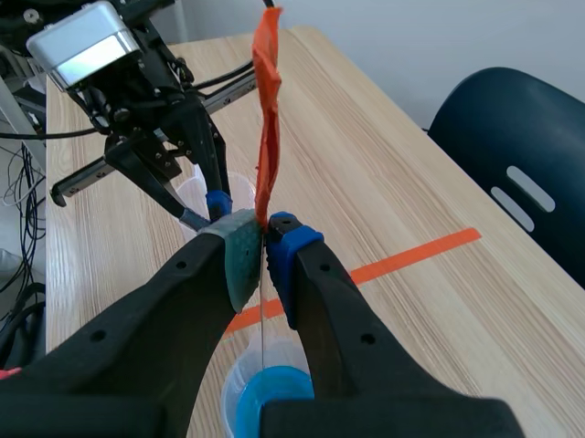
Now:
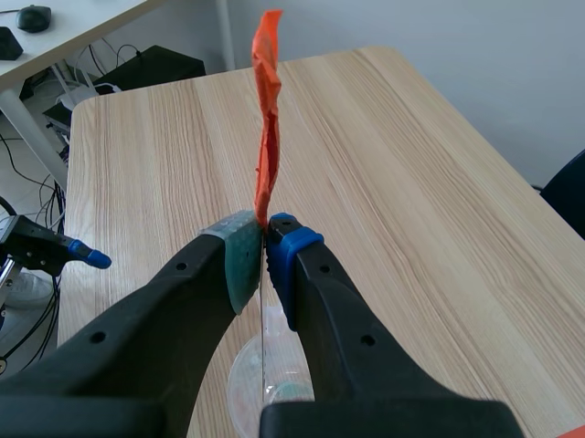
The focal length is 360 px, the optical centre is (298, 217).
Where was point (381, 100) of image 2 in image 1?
[304, 65]
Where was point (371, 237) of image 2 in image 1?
[287, 150]
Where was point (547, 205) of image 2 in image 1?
[419, 129]
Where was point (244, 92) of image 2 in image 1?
[194, 60]
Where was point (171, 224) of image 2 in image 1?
hidden
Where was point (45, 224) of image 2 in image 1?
[13, 202]
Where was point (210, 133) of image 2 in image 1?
hidden
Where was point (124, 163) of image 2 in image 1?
hidden
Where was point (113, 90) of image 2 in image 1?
hidden
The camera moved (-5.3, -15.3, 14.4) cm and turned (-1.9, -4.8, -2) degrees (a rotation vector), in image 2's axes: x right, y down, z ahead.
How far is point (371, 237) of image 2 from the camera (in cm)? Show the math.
In image 1: (287, 150)
Lens distortion: small
Without the rotation = (287, 150) rotated by (1.9, 4.8, 2) degrees = (320, 138)
Shift in y = 138 - 237 = -99 px
Pixels from centre = 138 - 217 = -79 px
Depth = (focal length × move down - pixels from centre × move ahead) / shift = (360 × (-15.3) - (-79) × 14.4) / (-99) = (-5508 - (-1137.6)) / (-99) = -4370.4 / (-99) = 44.1 cm
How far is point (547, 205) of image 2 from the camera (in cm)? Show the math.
In image 1: (419, 129)
Lens distortion: small
Without the rotation = (419, 129) rotated by (1.9, 4.8, 2) degrees = (458, 118)
Shift in x = 458 - 547 = -89 px
Pixels from centre = 458 - 298 = 160 px
Depth = (focal length × move right - pixels from centre × move ahead) / shift = (360 × (-5.3) - 160 × 14.4) / (-89) = (-1908 - 2304) / (-89) = -4212 / (-89) = 47.3 cm
